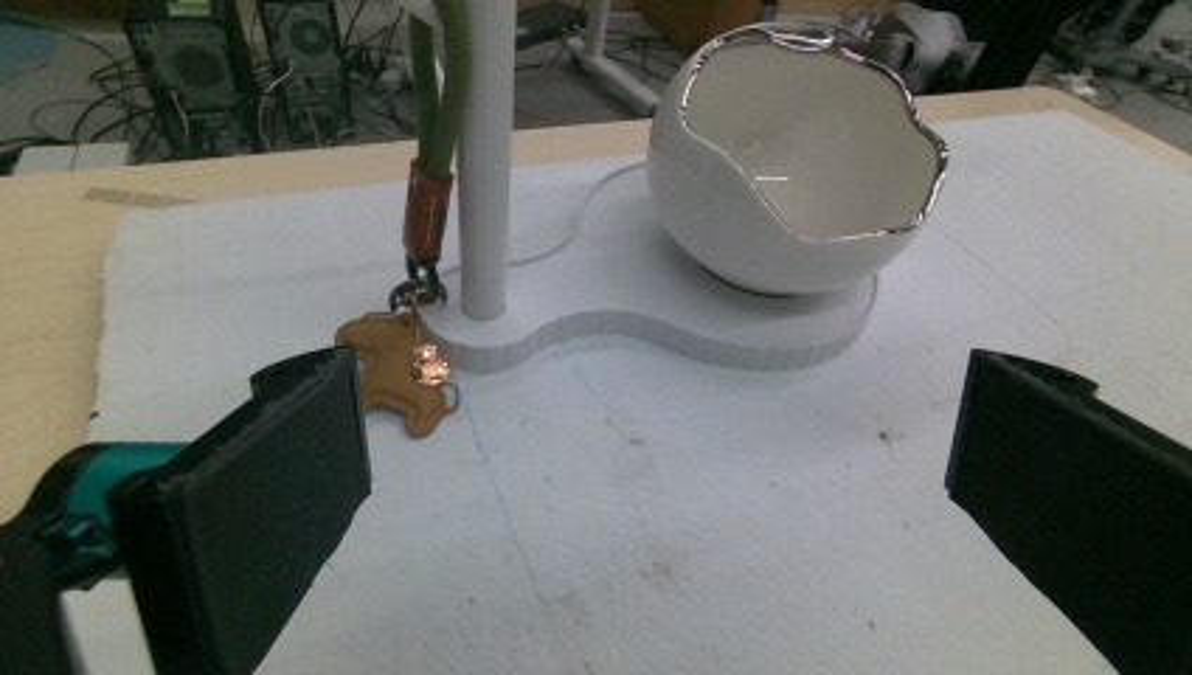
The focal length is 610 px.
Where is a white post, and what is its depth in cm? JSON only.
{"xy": [484, 139], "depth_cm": 21.2}
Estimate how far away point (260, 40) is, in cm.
144.5
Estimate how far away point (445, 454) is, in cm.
23.6
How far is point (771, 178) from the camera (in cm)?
33.7
